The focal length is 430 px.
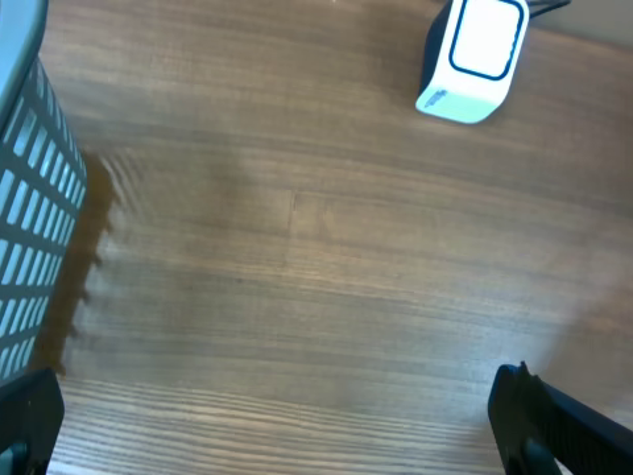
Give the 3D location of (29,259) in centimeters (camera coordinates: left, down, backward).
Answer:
(20.0, 1.5, -27.9)

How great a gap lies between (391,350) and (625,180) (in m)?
0.39

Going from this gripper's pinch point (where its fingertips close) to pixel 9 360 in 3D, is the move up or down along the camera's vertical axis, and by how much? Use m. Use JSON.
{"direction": "down", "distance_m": 0.058}

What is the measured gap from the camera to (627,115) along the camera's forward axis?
1.991 ft

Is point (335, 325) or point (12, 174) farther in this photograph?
point (335, 325)

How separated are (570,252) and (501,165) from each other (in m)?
0.14

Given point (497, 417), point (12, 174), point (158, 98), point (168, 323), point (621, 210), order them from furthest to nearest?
point (621, 210) → point (158, 98) → point (168, 323) → point (12, 174) → point (497, 417)

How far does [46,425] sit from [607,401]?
622mm

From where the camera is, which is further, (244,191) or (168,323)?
(244,191)

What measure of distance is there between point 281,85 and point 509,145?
294mm

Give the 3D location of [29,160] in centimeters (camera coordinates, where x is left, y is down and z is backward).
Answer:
(16.9, -4.6, -23.7)

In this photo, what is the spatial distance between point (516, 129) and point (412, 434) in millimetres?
389

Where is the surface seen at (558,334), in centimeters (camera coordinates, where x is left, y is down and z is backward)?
(-28.6, 11.5, -53.2)

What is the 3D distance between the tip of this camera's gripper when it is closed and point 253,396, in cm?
36.8

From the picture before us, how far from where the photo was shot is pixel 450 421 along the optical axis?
1.586ft

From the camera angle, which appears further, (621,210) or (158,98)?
(621,210)

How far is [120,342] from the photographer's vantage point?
40.9 centimetres

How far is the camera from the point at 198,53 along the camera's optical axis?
0.47 meters

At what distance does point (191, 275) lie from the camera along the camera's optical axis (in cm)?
43.6

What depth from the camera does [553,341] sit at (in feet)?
1.74

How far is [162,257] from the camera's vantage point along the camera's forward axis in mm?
431

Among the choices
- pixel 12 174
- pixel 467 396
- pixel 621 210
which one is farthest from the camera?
pixel 621 210

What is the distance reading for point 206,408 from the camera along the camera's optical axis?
16.59 inches

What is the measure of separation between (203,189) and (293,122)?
0.424ft

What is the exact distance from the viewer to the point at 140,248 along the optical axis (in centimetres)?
42.7

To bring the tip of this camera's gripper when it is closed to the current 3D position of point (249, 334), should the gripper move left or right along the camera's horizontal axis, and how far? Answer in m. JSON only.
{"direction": "left", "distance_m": 0.061}

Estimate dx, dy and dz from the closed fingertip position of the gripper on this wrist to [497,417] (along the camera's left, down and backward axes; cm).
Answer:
(-4.9, 0.5, -0.2)
